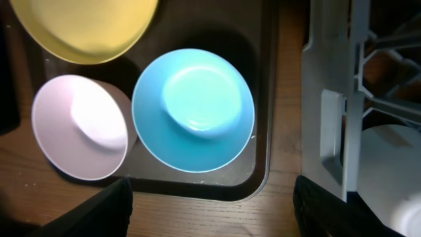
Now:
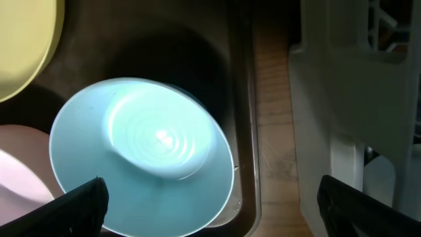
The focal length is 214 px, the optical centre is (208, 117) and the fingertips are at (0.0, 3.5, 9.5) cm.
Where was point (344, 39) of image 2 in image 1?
[329, 33]
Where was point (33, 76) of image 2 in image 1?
[128, 48]
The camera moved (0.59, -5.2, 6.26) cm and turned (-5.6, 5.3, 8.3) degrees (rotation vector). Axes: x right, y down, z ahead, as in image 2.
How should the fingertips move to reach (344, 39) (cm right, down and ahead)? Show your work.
Same point in image 1: (329, 33)
Lens distortion: small
Corrected for the turn = (329, 33) rotated by (5.6, -5.3, -8.3) degrees = (294, -3)
Shift in x = 294 - 344 = -50 px
Pixels from centre = 294 - 208 = 86 px
Depth = (focal length · move right - pixels from centre · move ahead) / shift = (214 · 0.59 - 86 · 6.26) / (-50) = (126.26 - 538.36) / (-50) = -412.1 / (-50) = 8.2 cm
Right of the camera = (x - centre x) · depth / focal length = (344 - 208) · 8.2 / 214 = 5.2 cm
Down from the camera = (y - centre y) · depth / focal length = (39 - 117) · 8.2 / 214 = -3.0 cm
From the fingertips = (right, down, depth) - fingertips = (5.2, -3.0, 8.2) - (0.0, 3.5, 9.5) = (5.2, -6.5, -1.3) cm
Between the fingers? no
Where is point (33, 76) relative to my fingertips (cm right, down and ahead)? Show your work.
Same point in image 1: (128, 48)
Lens distortion: small
Corrected for the turn = (128, 48) rotated by (5.6, -5.3, -8.3) degrees = (90, 36)
Shift in x = 90 - 33 = 57 px
Pixels from centre = 90 - 208 = -118 px
Depth = (focal length · move right - pixels from centre · move ahead) / shift = (214 · 0.59 - (-118) · 6.26) / 57 = (126.26 - (-738.68)) / 57 = 864.94 / 57 = 15.2 cm
Right of the camera ≈ -12.6 cm
Down from the camera ≈ -2.9 cm
From the fingertips = (right, down, depth) - fingertips = (-12.6, -2.9, 15.2) - (0.0, 3.5, 9.5) = (-12.6, -6.4, 5.7) cm
Between the fingers? no
